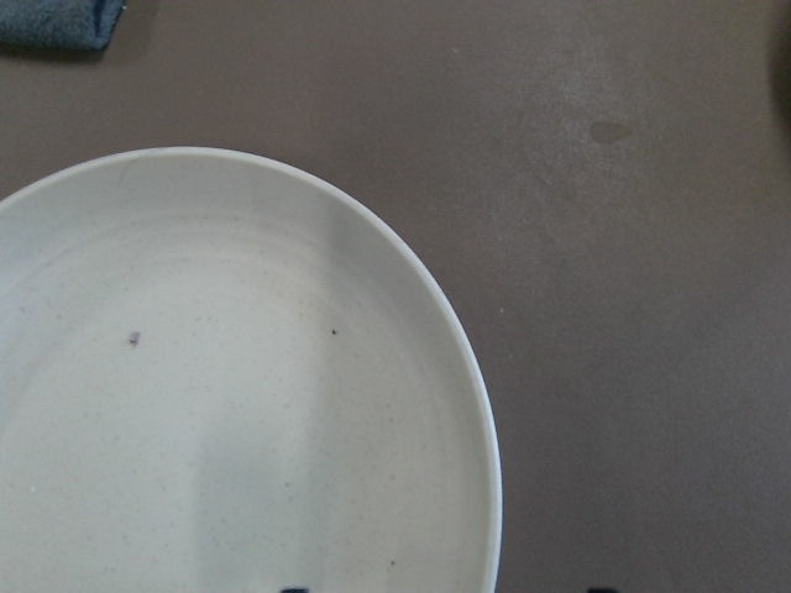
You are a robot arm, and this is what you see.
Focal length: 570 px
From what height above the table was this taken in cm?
About 18.0 centimetres
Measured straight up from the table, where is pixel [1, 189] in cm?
About 0.0 centimetres
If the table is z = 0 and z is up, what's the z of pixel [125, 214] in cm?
About 1.7 centimetres
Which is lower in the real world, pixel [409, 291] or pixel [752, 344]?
Pixel [752, 344]
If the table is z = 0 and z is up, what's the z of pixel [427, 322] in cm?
About 2.3 centimetres
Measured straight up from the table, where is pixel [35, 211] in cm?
About 2.5 centimetres
